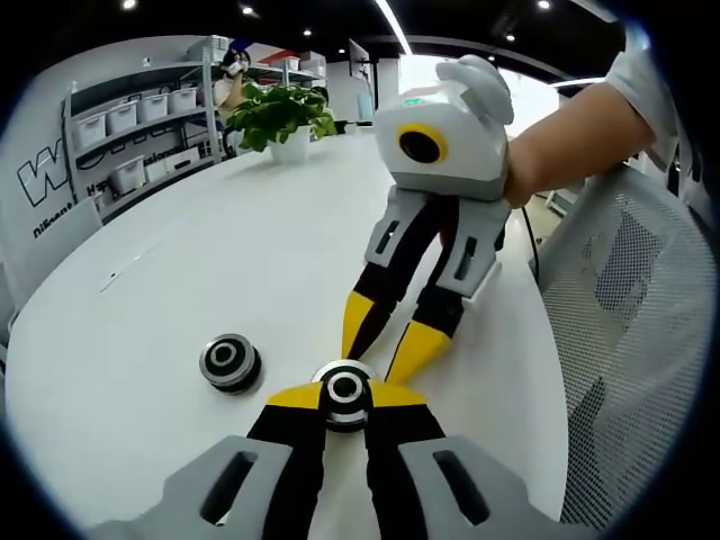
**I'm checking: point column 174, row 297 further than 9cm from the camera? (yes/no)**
yes

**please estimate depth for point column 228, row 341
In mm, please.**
about 145mm

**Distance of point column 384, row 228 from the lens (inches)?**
about 6.4in

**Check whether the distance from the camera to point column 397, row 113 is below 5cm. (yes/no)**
no

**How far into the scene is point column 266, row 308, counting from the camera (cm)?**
about 19.7cm

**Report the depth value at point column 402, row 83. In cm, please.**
about 406.6cm

